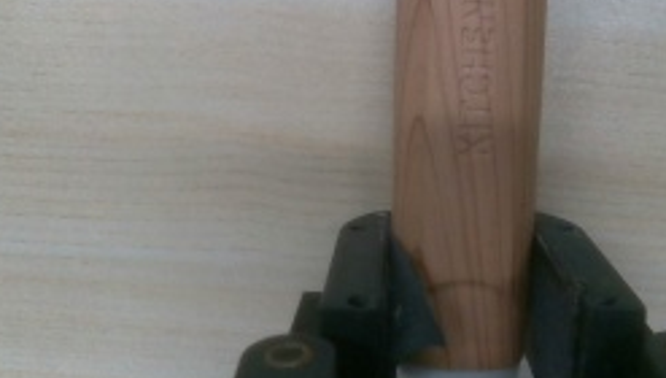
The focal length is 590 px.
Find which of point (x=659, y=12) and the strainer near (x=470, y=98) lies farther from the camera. Point (x=659, y=12).
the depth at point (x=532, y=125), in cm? 8.2 centimetres.
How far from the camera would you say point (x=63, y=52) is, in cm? 12.2 centimetres.
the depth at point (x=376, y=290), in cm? 7.5 centimetres.
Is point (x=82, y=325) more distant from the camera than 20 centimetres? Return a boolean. False
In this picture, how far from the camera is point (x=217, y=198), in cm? 12.2 centimetres.
